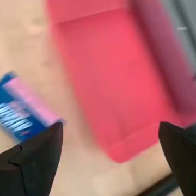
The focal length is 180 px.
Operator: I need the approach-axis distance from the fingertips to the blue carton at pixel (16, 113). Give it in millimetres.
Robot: 136 millimetres from the fingertips.
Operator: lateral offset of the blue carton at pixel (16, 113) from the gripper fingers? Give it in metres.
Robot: I'd say 0.122 metres left.
